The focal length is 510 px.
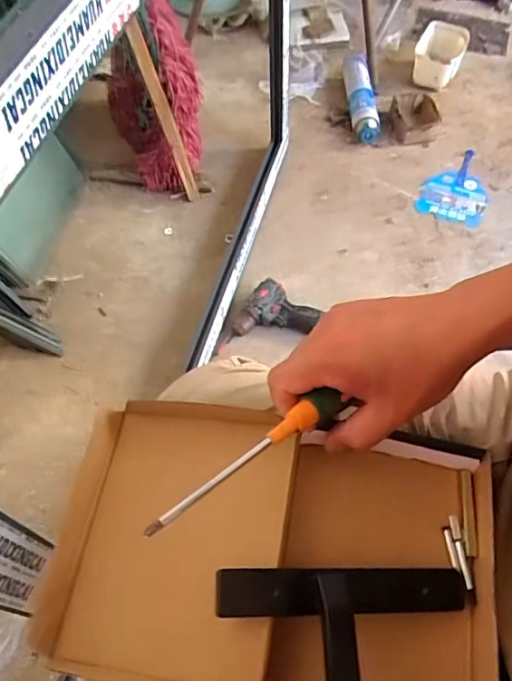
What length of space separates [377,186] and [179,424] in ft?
3.86

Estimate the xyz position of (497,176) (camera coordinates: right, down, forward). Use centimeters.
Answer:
(66.4, -44.1, 146.0)

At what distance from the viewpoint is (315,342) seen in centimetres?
34.7

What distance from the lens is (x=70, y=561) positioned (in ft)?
1.15

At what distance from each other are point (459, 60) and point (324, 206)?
723 millimetres

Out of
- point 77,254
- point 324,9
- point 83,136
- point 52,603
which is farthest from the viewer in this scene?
point 324,9

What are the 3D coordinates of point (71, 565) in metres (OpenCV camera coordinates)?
(-0.130, 0.159, 0.349)

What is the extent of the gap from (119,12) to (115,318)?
0.69 meters

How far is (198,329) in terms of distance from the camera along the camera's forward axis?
3.751ft

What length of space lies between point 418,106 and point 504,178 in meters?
0.33

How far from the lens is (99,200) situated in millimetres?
1425

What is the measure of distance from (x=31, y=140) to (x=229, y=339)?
69.2 centimetres

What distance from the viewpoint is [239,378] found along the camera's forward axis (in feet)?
1.52

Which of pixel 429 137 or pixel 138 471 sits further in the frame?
pixel 429 137

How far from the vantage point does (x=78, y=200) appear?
4.748 ft

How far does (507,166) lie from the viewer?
147.2cm

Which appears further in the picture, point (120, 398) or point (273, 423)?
point (120, 398)

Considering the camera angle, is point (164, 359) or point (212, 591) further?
point (164, 359)

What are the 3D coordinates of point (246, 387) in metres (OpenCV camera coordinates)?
(-0.009, 0.043, 0.451)

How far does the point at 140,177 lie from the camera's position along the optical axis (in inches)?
53.77

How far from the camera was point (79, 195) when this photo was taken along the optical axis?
4.708 ft

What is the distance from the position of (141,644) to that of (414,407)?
0.24 m

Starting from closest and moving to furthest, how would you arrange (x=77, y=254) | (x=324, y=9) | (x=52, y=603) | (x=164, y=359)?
(x=52, y=603)
(x=164, y=359)
(x=77, y=254)
(x=324, y=9)
